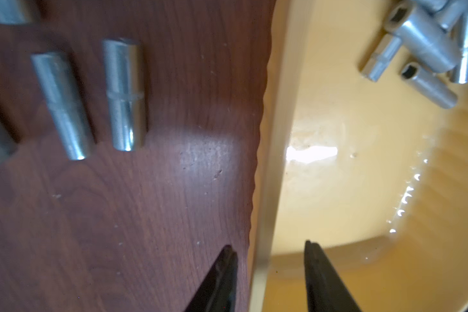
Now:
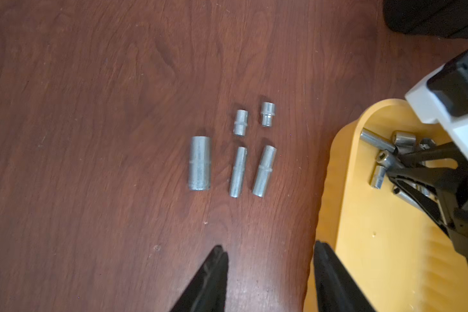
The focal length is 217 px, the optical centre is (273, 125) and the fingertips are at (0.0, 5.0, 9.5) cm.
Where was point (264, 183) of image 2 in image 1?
[129, 127]
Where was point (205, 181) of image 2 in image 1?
out of view
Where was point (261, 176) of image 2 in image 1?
[118, 115]
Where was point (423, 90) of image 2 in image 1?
out of view
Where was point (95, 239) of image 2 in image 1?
out of view
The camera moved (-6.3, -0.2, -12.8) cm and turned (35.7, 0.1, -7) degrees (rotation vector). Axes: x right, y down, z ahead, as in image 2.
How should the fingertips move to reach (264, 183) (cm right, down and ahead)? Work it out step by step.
Same point in image 1: (129, 127)
Lens distortion: small
Without the rotation = (129, 127) rotated by (-35.7, -0.1, 7) degrees = (91, 259)
Disparity in x = 91 - 264 = -173 px
Pixels from centre = 91 - 273 = -182 px
Depth = (focal length × move right - pixels from centre × move ahead) / disparity = (217 × (-6.3) - (-182) × (-12.8)) / (-173) = (-1367.1 - 2329.6) / (-173) = -3696.7 / (-173) = 21.4 cm
Right of the camera ≈ -0.9 cm
Down from the camera ≈ 5.3 cm
Offset = (right, down, depth) - fingertips = (-0.9, 5.3, 21.4) - (0.0, 5.0, 9.5) = (-0.9, 0.3, 11.9) cm
If I closed now, would that point be between the fingertips? no
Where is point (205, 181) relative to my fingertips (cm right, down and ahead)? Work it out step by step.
Same point in image 1: out of view, so can't triangulate
Estimated depth ≈ 20.0 cm
Right of the camera ≈ -6.4 cm
Down from the camera ≈ 4.8 cm
Offset = (right, down, depth) - fingertips = (-6.4, 4.8, 20.0) - (0.0, 5.0, 9.5) = (-6.4, -0.2, 10.5) cm
If I closed now, would that point be between the fingertips? no
